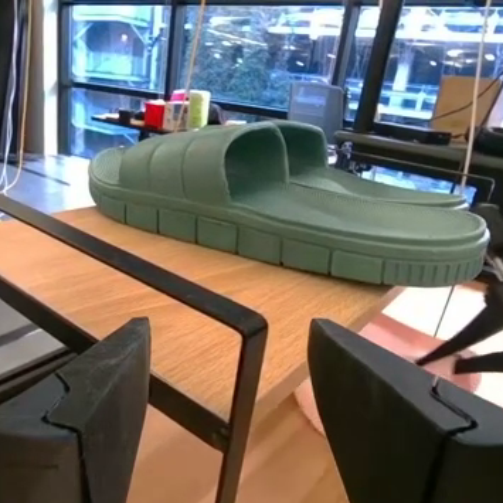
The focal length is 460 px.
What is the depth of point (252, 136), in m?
0.27
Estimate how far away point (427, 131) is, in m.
1.04
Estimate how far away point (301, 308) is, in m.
0.19
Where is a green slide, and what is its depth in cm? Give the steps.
Location: (194, 186)
Edges: (105, 150), (485, 248)
Apparent size = sqrt((485 - 105)**2 + (248 - 150)**2) = 392 px
Actual size ~ 20.9 cm
Distance from the camera = focal length * actual size / apparent size = 460 * 20.9 / 392 = 24.5 cm
